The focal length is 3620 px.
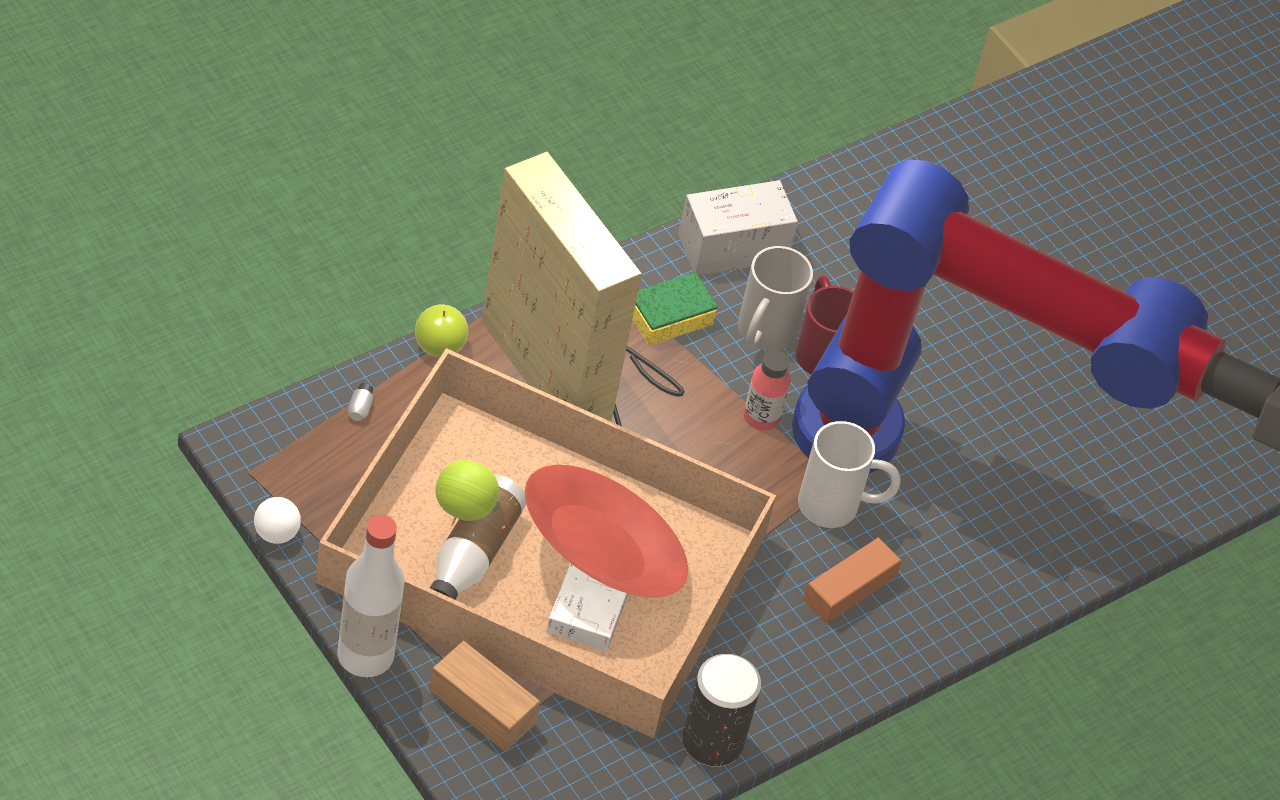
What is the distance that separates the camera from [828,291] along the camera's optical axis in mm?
4099

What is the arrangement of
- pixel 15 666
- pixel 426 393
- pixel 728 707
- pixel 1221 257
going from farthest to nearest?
pixel 15 666, pixel 1221 257, pixel 426 393, pixel 728 707

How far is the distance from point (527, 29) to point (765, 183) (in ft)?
5.033

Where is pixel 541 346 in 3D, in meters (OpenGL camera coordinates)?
(-0.109, 0.059, -3.988)

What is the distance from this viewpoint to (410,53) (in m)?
5.595

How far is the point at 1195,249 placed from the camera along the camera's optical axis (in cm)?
431.6

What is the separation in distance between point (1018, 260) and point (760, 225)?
474mm

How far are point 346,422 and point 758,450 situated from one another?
460 millimetres

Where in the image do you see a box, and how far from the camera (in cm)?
(559, 288), 389.1 cm

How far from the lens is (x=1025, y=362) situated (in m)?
4.175

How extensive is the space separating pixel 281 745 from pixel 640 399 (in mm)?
994

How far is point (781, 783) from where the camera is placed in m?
4.874

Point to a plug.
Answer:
[361, 402]

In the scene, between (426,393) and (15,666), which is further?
(15,666)

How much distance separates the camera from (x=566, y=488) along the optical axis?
154.51 inches

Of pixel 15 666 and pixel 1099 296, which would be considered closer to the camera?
pixel 1099 296

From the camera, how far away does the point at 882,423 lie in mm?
4046

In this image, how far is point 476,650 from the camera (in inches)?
150.39

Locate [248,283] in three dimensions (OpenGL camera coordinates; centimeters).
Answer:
(-57.1, 17.0, -527.7)
